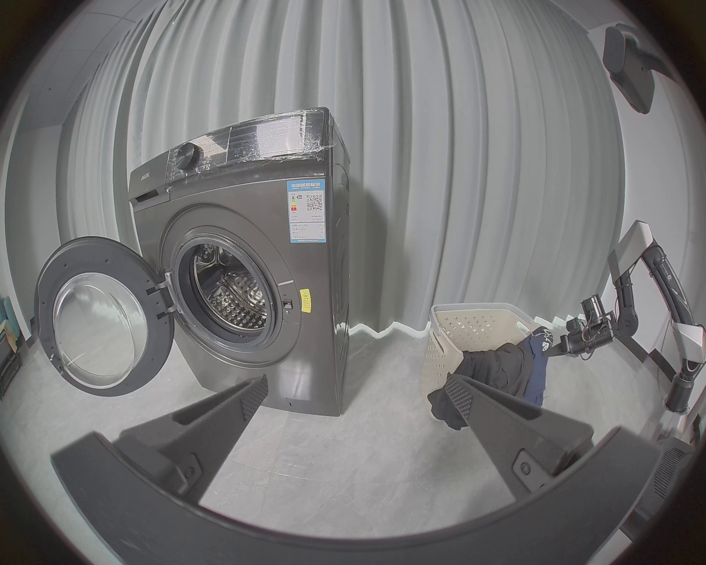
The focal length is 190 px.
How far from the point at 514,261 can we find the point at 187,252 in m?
1.419

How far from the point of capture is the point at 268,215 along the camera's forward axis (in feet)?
1.064

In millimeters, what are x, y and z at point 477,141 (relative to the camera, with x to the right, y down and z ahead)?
(558, -625, 631)

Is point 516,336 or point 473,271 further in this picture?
point 473,271

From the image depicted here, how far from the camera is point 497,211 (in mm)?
770

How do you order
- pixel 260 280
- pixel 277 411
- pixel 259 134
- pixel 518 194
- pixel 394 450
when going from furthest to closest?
pixel 518 194 > pixel 277 411 > pixel 394 450 > pixel 260 280 > pixel 259 134

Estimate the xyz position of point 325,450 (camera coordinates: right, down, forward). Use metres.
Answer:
(-0.087, 0.539, 0.479)

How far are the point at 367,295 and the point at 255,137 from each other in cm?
84.4

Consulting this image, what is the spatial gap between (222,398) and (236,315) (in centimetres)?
65.1

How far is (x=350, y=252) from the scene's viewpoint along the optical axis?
86.9cm

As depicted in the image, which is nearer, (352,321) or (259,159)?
(259,159)

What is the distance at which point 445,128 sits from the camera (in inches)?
24.46

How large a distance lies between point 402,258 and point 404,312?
1.031 ft

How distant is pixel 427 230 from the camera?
33.10 inches

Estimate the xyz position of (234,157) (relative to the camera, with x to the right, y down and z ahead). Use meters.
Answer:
(-0.215, -0.226, 0.274)

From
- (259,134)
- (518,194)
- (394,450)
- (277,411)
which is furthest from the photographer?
(518,194)

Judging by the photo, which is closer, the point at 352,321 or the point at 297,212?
the point at 297,212

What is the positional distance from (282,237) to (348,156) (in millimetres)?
395

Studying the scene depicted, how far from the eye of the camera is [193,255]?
0.438 m

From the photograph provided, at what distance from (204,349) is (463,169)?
4.108ft

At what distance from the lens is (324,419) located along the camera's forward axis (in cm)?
58.2

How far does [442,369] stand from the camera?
19.42 inches

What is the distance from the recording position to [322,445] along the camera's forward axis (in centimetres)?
49.3
